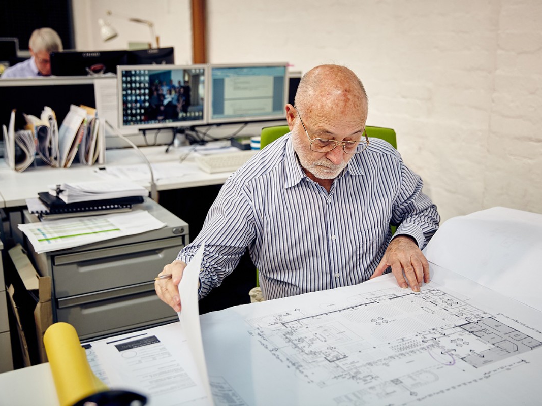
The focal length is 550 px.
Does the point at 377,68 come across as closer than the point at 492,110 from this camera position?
No

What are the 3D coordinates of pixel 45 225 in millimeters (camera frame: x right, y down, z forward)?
(-770, 77, 1909)

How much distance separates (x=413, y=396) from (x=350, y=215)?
0.71 m

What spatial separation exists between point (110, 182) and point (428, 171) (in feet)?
4.91

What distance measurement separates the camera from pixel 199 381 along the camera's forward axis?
33.8 inches

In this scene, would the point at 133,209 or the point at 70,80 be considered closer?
the point at 133,209

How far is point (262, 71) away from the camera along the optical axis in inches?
117

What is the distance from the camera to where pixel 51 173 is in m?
2.51

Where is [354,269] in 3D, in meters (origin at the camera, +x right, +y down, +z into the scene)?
(0.23, 0.18, 1.48)

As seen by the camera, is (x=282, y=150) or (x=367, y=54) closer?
(x=282, y=150)

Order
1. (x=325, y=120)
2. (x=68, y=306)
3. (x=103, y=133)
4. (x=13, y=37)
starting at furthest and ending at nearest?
1. (x=13, y=37)
2. (x=103, y=133)
3. (x=68, y=306)
4. (x=325, y=120)

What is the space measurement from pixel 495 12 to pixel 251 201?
1498mm

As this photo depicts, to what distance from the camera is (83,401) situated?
60cm

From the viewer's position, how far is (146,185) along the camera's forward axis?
2.30m

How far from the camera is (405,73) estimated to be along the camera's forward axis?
2801mm

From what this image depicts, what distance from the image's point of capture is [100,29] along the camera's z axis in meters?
7.07

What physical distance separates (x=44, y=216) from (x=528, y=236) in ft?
5.07

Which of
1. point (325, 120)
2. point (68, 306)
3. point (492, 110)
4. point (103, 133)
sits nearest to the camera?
point (325, 120)

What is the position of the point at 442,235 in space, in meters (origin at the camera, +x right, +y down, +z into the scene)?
(0.42, 0.08, 1.34)

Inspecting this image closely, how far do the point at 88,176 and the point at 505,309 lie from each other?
189cm

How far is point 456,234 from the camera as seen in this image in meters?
1.31

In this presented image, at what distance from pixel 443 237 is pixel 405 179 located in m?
0.28

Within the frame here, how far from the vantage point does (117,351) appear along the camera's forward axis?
936 millimetres
